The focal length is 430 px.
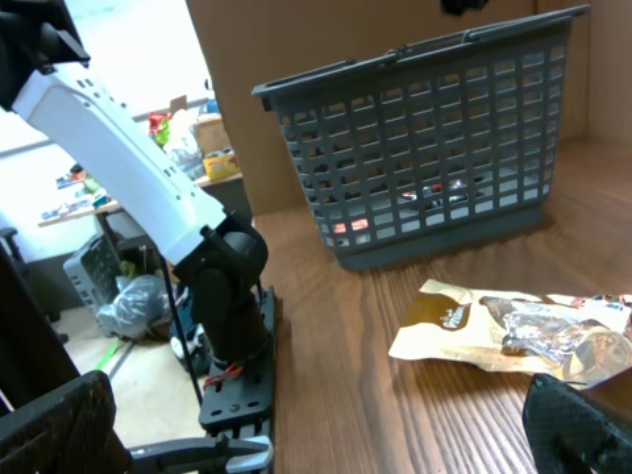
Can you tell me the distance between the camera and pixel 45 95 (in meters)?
0.34

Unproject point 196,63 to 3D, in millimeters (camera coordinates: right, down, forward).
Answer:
(-586, -854, 2102)

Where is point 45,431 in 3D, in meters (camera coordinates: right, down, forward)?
(-0.046, 0.033, 0.072)

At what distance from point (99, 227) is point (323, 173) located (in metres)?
2.09

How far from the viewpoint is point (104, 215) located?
86.96 inches

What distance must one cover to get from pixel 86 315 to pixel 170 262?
8.050 ft

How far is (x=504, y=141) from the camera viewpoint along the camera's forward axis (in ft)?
1.81

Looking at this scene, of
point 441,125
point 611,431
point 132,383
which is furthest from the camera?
point 132,383

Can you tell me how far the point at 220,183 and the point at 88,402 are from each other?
1873mm

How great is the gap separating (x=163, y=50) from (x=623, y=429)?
2352mm

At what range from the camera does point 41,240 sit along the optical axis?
2.36 m

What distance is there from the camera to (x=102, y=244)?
7.224ft

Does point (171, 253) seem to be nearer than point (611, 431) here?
No

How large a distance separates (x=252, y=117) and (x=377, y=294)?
20.47 inches

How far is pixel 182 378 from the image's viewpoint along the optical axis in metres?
1.77

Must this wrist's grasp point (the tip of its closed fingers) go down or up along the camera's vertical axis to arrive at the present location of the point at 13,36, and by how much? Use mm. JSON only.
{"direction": "up", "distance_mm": 191}

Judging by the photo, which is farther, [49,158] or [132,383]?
[49,158]

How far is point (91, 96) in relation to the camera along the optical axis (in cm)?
36.3

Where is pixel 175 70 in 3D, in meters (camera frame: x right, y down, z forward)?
(-0.693, -0.825, 2.111)

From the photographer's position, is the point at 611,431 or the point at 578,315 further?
the point at 578,315

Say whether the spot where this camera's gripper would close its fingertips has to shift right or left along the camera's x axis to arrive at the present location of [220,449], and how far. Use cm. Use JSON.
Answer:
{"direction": "left", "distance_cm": 7.5}

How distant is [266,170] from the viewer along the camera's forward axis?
0.94 m

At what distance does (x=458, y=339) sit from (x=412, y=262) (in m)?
0.23

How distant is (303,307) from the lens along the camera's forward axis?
0.57 meters

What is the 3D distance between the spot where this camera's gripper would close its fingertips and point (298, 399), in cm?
34.7

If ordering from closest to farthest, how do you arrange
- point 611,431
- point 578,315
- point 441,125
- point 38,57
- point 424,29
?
point 611,431 → point 38,57 → point 578,315 → point 441,125 → point 424,29

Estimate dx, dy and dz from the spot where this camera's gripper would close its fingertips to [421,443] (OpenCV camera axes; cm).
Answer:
(8.5, 13.1, 24.6)
